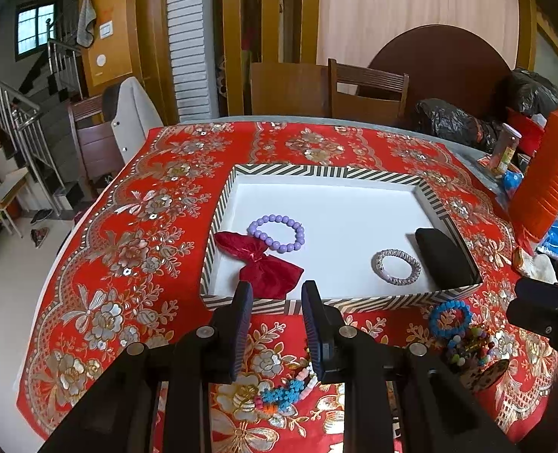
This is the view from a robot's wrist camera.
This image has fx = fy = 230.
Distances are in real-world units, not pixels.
the spot at pixel (400, 136) → the spot at pixel (261, 307) length:
608 mm
the spot at pixel (261, 307) depth:
205 mm
estimated depth of the spot at pixel (265, 362):
189 mm
